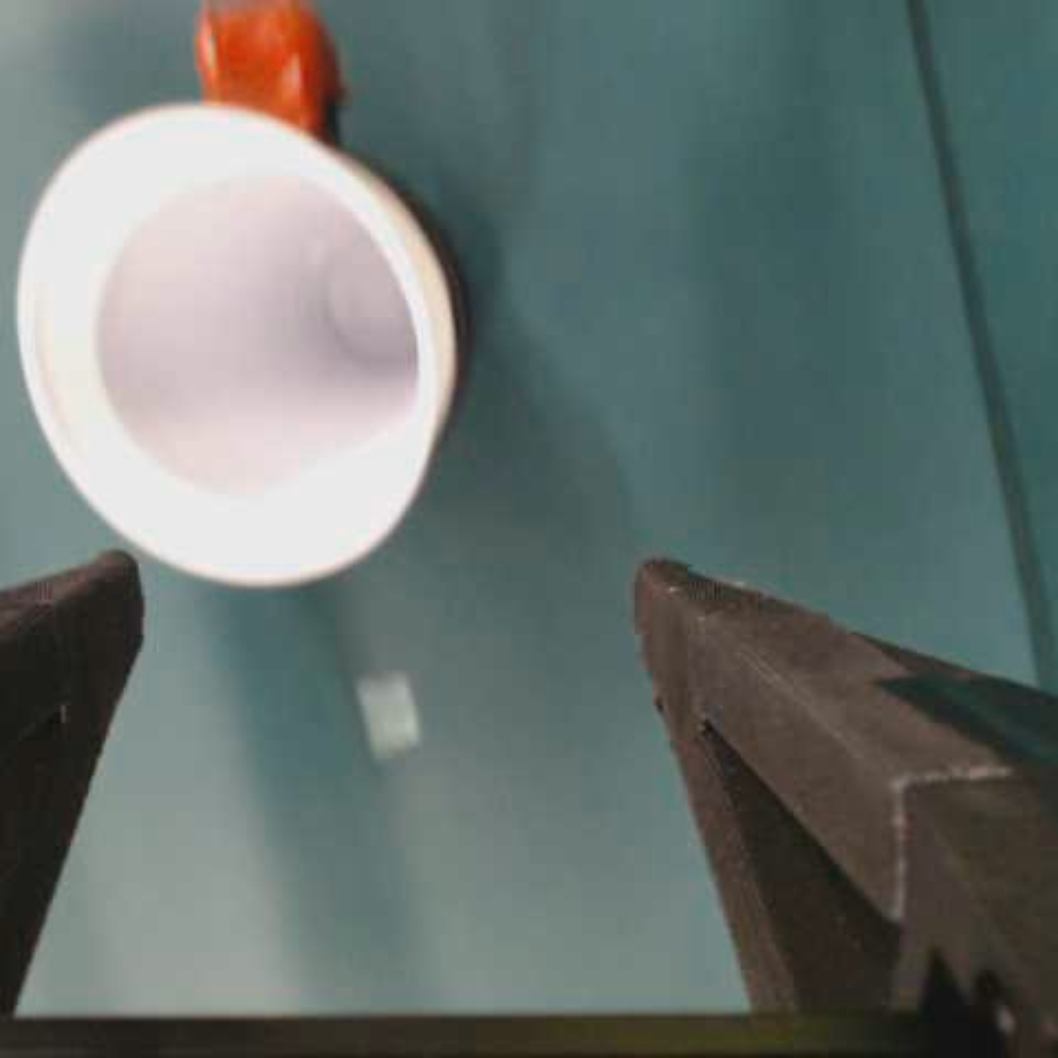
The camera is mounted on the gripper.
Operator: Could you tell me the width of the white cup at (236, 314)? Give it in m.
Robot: 0.078
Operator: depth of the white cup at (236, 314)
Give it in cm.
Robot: 28.0
